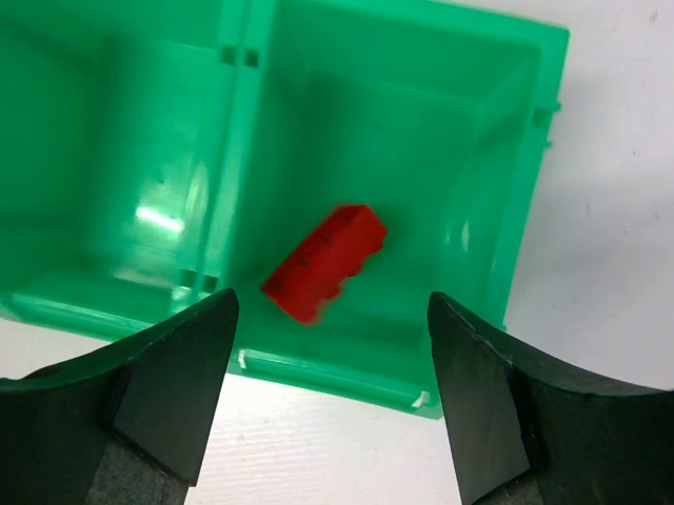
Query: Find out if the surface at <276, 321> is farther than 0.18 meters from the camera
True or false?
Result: true
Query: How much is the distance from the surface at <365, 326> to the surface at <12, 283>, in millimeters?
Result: Best guess: 184 millimeters.
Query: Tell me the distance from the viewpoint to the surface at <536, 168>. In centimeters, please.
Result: It's about 15.6 centimeters away.
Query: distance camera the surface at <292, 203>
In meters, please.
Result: 0.230 meters from the camera.
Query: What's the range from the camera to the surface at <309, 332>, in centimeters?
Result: Its depth is about 22.7 centimeters.
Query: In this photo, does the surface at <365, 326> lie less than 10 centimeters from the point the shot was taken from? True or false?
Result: false
